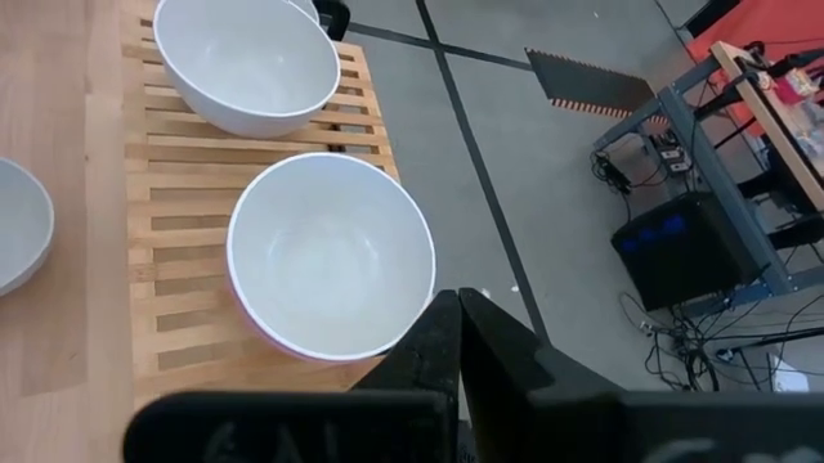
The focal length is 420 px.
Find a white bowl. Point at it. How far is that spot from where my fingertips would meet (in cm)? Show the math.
Where the fingertips would meet: pixel (455, 305), depth ≈ 10.9 cm
White bowl: pixel (27, 210), depth ≈ 39.8 cm
Ahead = object depth - fingertip depth = 39.8 - 10.9 = 28.9 cm
Right of the fingertips ≈ -38.4 cm
Down from the fingertips ≈ -4.2 cm
Total distance = sqrt(ahead^2 + right^2 + down^2) = sqrt(28.9^2 + (-38.4)^2 + (-4.2)^2) = 48.2 cm
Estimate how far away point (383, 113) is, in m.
1.912
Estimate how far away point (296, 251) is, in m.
0.325
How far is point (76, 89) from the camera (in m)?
0.505
